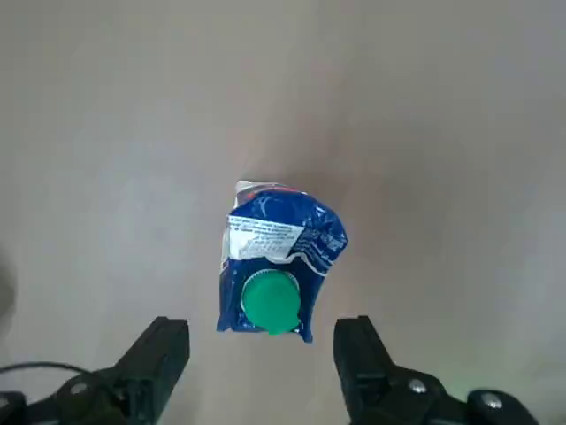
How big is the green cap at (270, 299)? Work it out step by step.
Actual size ≈ 3.7 cm
Endpoints: (270, 270), (270, 334)
Size in the image = 334 − 270 = 64 px
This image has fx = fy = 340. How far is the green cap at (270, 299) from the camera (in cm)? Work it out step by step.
Depth = focal length × actual size / size in the image = 340 × 3.7 / 64 = 19.7 cm
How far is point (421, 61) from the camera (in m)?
0.359
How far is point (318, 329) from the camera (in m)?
0.393
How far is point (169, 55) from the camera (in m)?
0.335
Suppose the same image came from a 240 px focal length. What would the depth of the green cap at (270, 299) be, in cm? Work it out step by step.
Depth = focal length × actual size / size in the image = 240 × 3.7 / 64 = 13.9 cm
